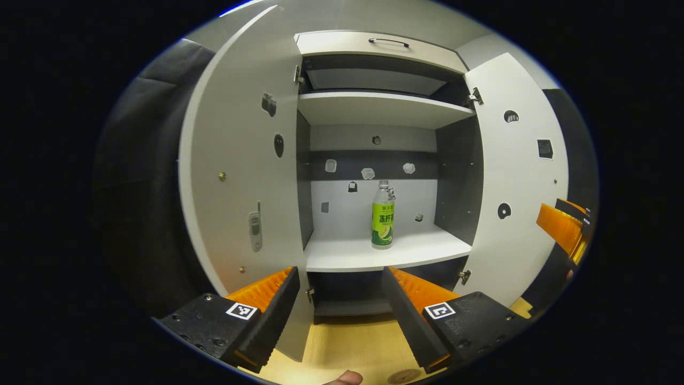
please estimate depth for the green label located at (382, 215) 428 mm
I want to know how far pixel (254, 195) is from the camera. 164 mm
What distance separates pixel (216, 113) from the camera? 91 mm
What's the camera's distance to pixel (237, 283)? 111 mm
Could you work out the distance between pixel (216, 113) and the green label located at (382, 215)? 415 mm
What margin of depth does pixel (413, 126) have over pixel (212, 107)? 475 mm
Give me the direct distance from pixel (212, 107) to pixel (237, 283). 165 mm
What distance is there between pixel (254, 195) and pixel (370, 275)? 563 mm
